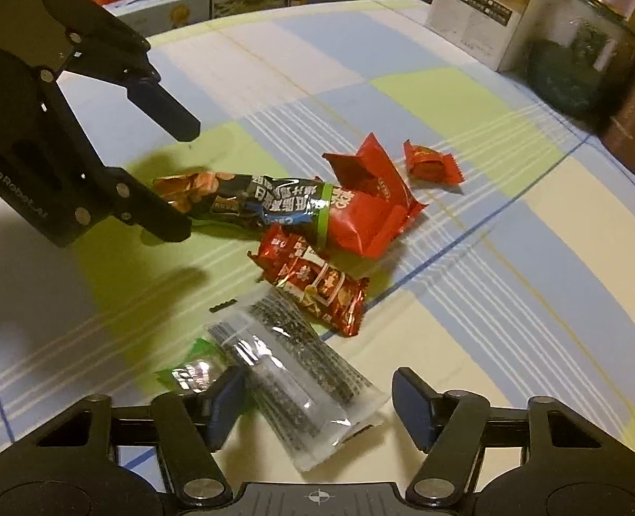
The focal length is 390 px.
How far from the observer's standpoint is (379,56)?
39.3 cm

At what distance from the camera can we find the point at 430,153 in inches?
10.47

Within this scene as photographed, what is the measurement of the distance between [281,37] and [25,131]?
35.1 centimetres

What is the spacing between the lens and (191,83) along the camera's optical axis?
30.6 cm

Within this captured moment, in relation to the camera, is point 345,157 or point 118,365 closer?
point 118,365

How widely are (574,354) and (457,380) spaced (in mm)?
91

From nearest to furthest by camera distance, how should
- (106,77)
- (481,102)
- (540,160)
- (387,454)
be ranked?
(387,454) → (106,77) → (540,160) → (481,102)

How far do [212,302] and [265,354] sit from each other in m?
0.049

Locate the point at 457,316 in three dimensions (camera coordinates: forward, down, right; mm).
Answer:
(207, 31, 78)

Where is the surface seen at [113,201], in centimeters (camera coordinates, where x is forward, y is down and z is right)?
(14.2, -2.3, -8.1)

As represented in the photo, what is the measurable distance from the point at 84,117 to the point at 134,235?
14.3 centimetres

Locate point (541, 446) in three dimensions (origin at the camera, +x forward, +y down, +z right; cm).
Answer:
(6.2, 3.6, 4.4)

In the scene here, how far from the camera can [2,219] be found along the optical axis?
0.647 feet

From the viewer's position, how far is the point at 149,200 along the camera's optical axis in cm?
16.1

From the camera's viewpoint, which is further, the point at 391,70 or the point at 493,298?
the point at 391,70

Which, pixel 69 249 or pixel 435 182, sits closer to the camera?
pixel 69 249

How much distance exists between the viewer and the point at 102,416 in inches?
2.87

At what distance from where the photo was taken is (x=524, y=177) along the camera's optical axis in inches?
12.01

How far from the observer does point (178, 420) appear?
3.07 inches

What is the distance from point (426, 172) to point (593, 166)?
24.7 centimetres

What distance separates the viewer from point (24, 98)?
0.106 meters

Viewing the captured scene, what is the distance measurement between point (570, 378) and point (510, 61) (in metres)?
0.429

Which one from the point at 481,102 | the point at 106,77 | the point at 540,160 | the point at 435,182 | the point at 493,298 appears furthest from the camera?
the point at 481,102
